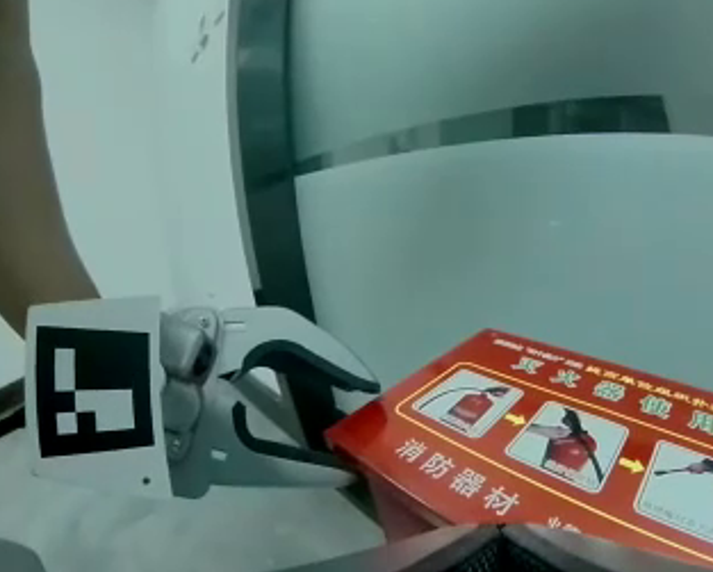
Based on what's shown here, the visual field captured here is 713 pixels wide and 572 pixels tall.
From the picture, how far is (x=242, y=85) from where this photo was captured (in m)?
0.777

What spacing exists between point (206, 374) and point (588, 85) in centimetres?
40.0

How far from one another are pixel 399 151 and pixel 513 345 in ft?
1.160

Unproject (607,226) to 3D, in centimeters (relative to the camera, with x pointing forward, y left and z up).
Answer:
(28.3, -23.8, 7.1)

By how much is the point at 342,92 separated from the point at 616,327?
0.568m

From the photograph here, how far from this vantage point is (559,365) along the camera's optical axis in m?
0.226

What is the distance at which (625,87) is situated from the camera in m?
0.245

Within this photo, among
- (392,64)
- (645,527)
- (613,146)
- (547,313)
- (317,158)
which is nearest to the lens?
(645,527)

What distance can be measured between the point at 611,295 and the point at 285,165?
71.3cm

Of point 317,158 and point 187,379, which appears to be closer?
point 187,379

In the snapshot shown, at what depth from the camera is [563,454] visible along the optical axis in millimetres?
150

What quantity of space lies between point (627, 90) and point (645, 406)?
0.962 feet

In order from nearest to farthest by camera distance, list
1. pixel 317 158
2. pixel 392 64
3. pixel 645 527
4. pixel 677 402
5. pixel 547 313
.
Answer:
pixel 645 527
pixel 677 402
pixel 547 313
pixel 392 64
pixel 317 158

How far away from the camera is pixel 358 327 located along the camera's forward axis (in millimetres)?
704

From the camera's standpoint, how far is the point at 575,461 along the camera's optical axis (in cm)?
14.3

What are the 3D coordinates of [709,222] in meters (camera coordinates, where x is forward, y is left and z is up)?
(0.198, -0.292, 0.076)

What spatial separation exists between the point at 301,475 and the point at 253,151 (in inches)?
29.50

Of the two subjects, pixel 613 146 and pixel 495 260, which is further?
pixel 495 260

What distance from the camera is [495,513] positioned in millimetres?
135

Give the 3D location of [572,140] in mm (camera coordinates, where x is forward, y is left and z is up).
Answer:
(300, -203, 160)

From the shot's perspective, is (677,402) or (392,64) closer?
(677,402)

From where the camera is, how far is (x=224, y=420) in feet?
0.669

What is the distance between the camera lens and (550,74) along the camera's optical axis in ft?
1.004
